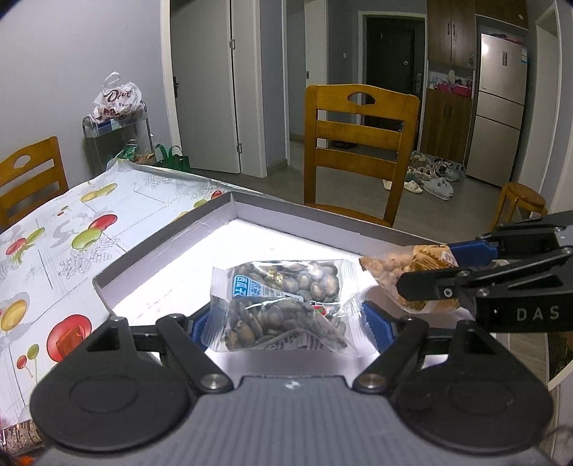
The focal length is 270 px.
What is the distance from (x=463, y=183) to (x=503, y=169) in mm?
605

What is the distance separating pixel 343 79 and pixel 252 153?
6.594ft

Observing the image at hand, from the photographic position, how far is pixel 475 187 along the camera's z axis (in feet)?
7.98

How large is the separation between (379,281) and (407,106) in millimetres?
837

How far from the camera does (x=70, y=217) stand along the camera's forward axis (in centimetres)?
36.8

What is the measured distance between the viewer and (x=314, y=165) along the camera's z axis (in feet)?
3.38

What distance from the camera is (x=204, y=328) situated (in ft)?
0.38

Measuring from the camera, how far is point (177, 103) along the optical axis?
2424 mm

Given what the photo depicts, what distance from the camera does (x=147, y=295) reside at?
21.4 centimetres

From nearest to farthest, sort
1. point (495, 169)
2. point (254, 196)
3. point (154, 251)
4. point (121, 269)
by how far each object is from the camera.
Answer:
1. point (121, 269)
2. point (154, 251)
3. point (254, 196)
4. point (495, 169)

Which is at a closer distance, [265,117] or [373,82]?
[265,117]

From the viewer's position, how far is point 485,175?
2.49m

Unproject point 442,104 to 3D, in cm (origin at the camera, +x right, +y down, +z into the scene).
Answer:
(189.9, -169.3, 264.1)

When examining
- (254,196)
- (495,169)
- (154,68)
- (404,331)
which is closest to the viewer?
(404,331)

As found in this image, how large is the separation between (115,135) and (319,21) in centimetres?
287.1

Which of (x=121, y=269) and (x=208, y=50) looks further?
(x=208, y=50)

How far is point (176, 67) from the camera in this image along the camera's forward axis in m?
2.17

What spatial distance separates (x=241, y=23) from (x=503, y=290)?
8.452 feet

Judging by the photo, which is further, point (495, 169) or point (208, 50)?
point (495, 169)

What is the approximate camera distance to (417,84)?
3.08m

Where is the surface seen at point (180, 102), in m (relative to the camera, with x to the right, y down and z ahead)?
(-1.192, -1.471, 2.405)

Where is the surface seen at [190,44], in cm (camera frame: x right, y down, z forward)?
(-100.0, -193.2, 197.7)
